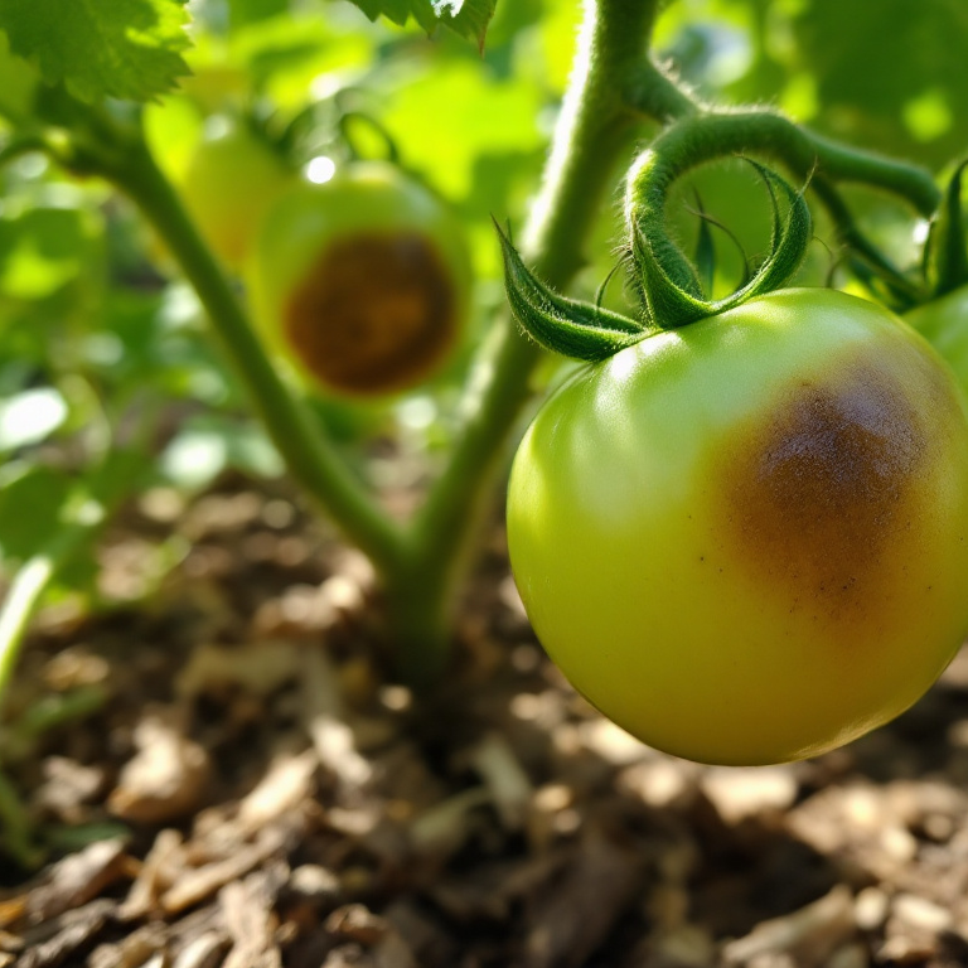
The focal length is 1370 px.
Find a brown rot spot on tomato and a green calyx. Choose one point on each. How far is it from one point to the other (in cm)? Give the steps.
Brown rot spot on tomato: pixel (837, 487), depth ≈ 17.6 cm
Green calyx: pixel (654, 271), depth ≈ 18.1 cm
Gap across the image ≈ 3.7 cm
Depth gap = 18.1 - 17.6 = 0.5 cm
Distance = √(gap across the image² + depth gap²) = √(3.7² + 0.5²) = 3.7 cm
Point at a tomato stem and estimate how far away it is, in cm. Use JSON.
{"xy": [256, 363], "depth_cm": 30.5}
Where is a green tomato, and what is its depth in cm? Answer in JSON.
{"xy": [754, 527], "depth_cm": 17.4}
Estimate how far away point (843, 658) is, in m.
0.178
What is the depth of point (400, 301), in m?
0.311
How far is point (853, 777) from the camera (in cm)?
33.9
